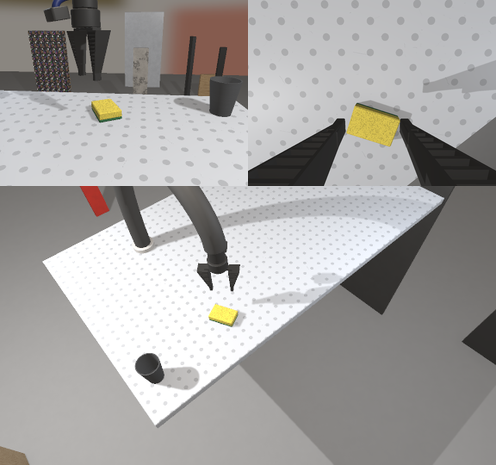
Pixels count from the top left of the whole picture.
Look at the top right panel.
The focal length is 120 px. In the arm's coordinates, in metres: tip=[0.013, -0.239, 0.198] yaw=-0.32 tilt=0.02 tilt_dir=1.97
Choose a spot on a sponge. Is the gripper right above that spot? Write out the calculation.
Sponge: pixel (373, 125)
Spot straight below the gripper: (373, 102)
Error right in the picture: about 0.000 m
Error up in the picture: about -0.038 m
Picture right, in the arm's axes = (cos(yaw), sin(yaw)) = (cos(-0.32), sin(-0.32)) = (0.949, -0.315)
Picture up, in the arm's axes = (-sin(yaw), cos(yaw)) = (0.315, 0.949)
Move = error right * picture right + error up * picture up = 0.000 * (0.949, -0.315) + (-0.038) * (0.315, 0.949) = (-0.012, -0.036) m
New position = tip + move = (0.013, -0.239) + (-0.012, -0.036) = (0.001, -0.275) m
Distance to move = sqrt((-0.012)^2 + (-0.036)^2) = 0.038 m
Lined up (within 0.02 m)? 0.038 >= 0.02, so no
